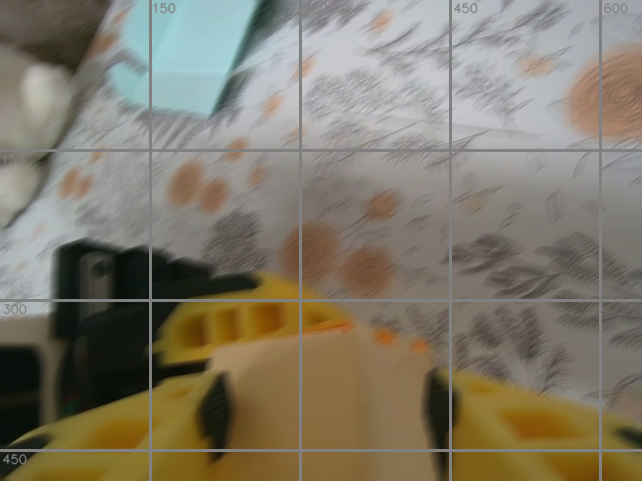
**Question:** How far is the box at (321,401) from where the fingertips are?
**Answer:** 0.3 cm.

